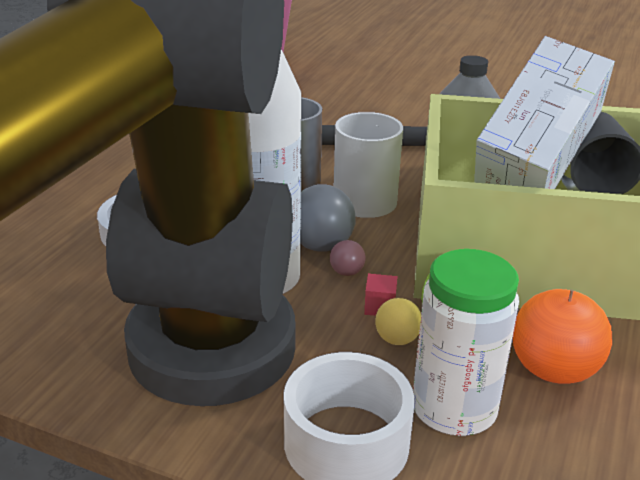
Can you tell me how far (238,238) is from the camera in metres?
0.570

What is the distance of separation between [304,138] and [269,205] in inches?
11.88

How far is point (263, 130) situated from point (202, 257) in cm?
13.7

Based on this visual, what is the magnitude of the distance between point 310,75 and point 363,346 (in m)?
0.623

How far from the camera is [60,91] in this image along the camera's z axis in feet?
1.393

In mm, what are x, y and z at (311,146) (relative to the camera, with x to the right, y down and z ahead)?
(-9, -101, 878)

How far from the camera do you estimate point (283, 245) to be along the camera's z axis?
25.08 inches

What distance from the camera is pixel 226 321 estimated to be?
62.3cm

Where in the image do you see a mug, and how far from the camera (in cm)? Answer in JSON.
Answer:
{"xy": [368, 161], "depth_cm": 83.5}

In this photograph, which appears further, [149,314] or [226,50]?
[149,314]

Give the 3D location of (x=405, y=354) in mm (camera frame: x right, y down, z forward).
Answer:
(72, 97, 686)

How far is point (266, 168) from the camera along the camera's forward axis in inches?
26.64

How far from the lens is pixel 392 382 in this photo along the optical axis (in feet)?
1.949

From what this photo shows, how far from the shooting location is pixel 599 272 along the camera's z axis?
0.710m

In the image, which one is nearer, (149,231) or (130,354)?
(149,231)

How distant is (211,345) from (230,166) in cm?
15.9

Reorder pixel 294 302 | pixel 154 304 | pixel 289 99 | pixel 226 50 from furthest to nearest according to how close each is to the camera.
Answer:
pixel 294 302, pixel 289 99, pixel 154 304, pixel 226 50

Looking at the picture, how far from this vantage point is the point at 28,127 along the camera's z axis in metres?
0.416
